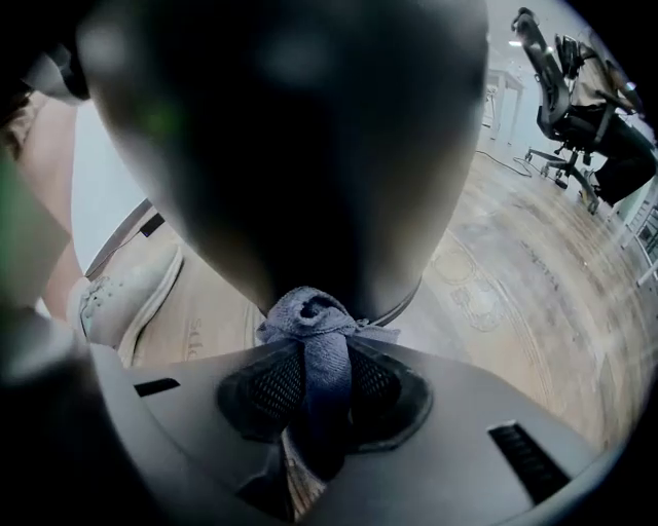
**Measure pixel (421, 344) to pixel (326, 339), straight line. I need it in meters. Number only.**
0.095

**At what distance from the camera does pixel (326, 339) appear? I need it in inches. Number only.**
3.2

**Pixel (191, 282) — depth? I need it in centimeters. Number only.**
21.1

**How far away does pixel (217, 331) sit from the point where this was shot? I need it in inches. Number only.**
6.0

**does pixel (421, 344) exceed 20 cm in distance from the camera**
no

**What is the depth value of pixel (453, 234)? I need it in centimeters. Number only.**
18.7

